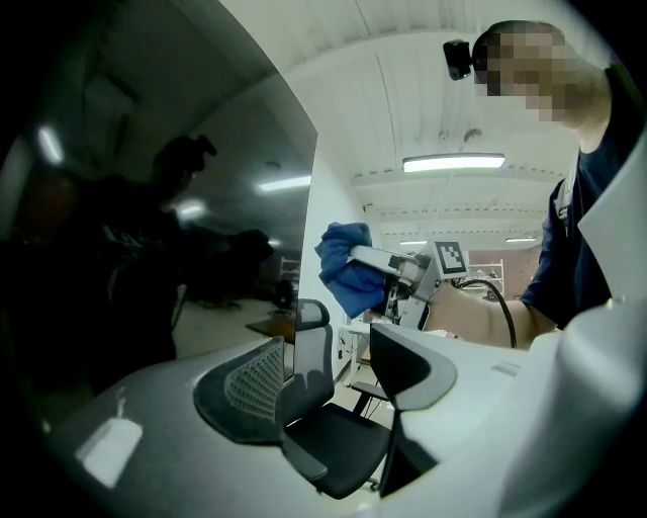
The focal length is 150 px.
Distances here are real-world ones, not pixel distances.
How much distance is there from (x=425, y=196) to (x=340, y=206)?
6.253ft

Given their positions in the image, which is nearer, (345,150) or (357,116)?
(357,116)

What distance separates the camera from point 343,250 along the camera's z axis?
8.94 inches

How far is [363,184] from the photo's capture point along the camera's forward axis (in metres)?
2.177

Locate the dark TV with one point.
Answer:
[153, 233]

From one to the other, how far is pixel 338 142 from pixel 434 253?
1970 millimetres

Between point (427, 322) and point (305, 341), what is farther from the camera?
point (305, 341)

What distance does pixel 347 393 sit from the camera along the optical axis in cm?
141.6

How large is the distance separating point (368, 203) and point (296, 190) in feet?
9.865

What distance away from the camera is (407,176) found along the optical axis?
188.5 cm

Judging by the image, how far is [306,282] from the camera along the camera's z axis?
111.8 centimetres

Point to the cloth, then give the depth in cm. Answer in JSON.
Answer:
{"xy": [344, 267], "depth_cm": 23.1}

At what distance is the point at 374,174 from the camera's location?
211.6cm

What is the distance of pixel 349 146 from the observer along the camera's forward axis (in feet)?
5.416

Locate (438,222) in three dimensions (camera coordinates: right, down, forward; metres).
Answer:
(2.625, -0.796, 3.062)

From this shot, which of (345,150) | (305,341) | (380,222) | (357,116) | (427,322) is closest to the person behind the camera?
(427,322)

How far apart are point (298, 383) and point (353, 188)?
2437 millimetres

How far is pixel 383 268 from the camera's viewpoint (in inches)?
8.44

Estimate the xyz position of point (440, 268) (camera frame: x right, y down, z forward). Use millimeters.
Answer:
(166, 18, 191)
